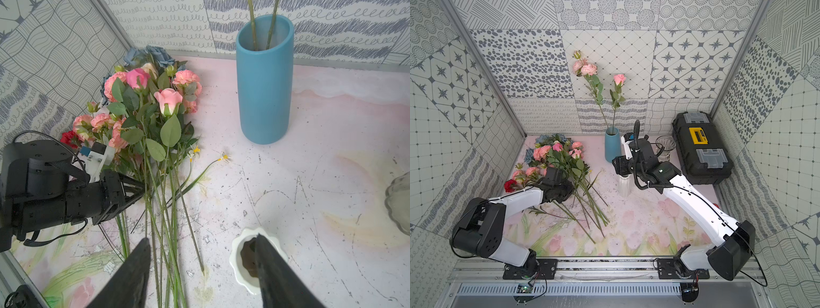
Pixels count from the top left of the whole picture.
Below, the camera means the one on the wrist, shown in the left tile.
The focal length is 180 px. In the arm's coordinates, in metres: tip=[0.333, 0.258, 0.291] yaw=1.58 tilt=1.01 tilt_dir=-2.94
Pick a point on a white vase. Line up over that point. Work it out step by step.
White vase: at (234, 253)
Going straight down, the gripper lands at: (229, 250)
Error right in the image: about 0.005 m
Error up in the image: about -0.002 m
Image right, in the arm's axes = (cos(yaw), sin(yaw)) = (cos(1.58), sin(1.58)) = (-0.009, 1.000)
Image up, in the arm's axes = (-sin(yaw), cos(yaw)) = (-1.000, -0.009)
Move = error right * image right + error up * image up = 0.005 * (-0.009, 1.000) + (-0.002) * (-1.000, -0.009) = (0.002, 0.005) m
Goal = tip + move = (0.333, 0.258) + (0.002, 0.005) = (0.335, 0.263) m
Distance to move = sqrt(0.002^2 + 0.005^2) = 0.005 m
Lined up before the move (within 0.02 m)? 0.005 < 0.02, so yes
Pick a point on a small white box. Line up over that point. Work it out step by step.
Small white box: at (98, 157)
Going straight down, the gripper lands at: (229, 250)
Error right in the image: about -0.263 m
Error up in the image: about 0.153 m
Image right, in the arm's axes = (cos(yaw), sin(yaw)) = (cos(1.58), sin(1.58)) = (-0.009, 1.000)
Image up, in the arm's axes = (-sin(yaw), cos(yaw)) = (-1.000, -0.009)
Move = error right * image right + error up * image up = -0.263 * (-0.009, 1.000) + 0.153 * (-1.000, -0.009) = (-0.151, -0.264) m
Goal = tip + move = (0.333, 0.258) + (-0.151, -0.264) = (0.182, -0.006) m
Distance to move = sqrt((-0.151)^2 + (-0.264)^2) = 0.304 m
Lined up before the move (within 0.02 m)? 0.304 >= 0.02, so no
